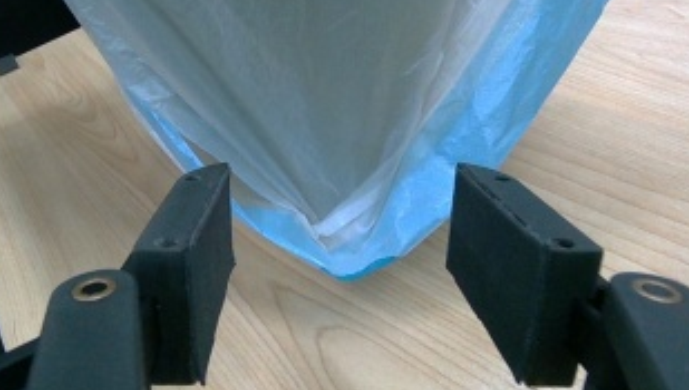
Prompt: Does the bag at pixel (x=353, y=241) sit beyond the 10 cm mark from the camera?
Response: Yes

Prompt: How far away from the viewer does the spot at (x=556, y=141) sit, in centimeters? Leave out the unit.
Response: 23.7

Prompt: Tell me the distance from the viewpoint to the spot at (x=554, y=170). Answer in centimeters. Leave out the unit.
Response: 22.3

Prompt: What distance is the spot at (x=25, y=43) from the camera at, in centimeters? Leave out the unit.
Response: 100.3

